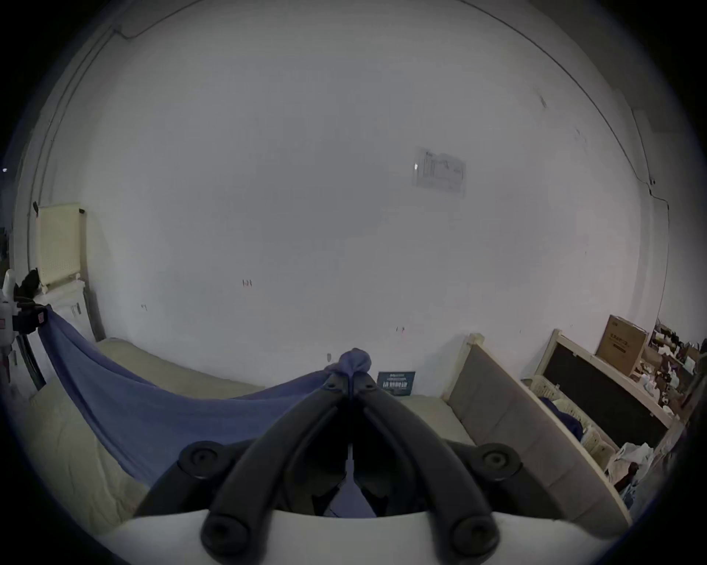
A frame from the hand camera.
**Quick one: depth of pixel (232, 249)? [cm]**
It's about 67.8 cm away.

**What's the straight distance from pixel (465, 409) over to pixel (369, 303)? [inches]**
That's roughly 23.7 in.

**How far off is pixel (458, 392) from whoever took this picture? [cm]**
It's roughly 75.8 cm from the lens.

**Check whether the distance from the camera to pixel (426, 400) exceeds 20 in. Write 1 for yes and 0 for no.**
1

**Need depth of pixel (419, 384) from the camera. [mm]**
Close to 899 mm.

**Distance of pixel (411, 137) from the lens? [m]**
0.634 m or so.

